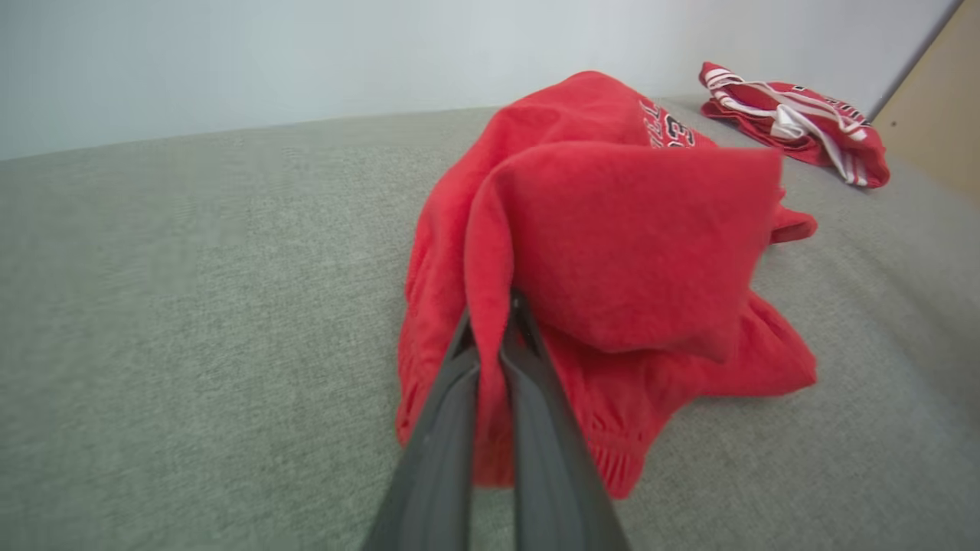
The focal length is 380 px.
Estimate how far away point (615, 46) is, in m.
0.526
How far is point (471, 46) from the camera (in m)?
0.442
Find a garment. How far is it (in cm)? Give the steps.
Location: (801, 121)
Edges: (699, 75), (884, 160)
Span in pixels = sqrt((884 - 699)^2 + (160 - 75)^2) = 204 px
Actual span ≈ 18.0 cm
Depth = focal length * actual span / span in pixels = 380 * 18.0 / 204 = 33.5 cm
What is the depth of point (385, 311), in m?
0.153
